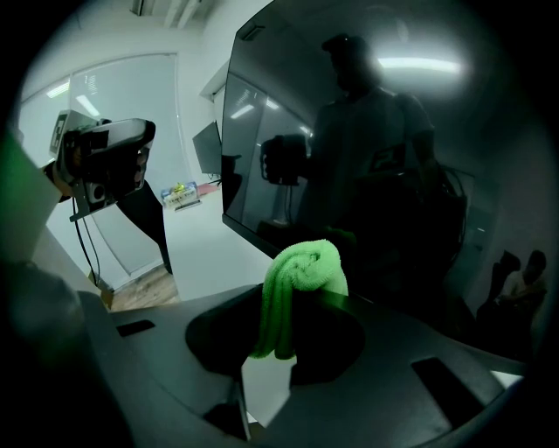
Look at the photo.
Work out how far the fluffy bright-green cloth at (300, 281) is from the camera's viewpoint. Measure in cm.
Estimated at 8.8 cm.
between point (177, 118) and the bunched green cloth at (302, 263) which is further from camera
The farther one is point (177, 118).
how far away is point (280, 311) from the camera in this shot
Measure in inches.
3.5 in from the camera.
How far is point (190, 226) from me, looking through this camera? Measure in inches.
Somewhere near 18.1 in.
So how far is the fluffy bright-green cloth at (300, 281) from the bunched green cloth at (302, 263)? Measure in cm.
It comes to 1.3 cm.
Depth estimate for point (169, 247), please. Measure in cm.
34.8 cm.
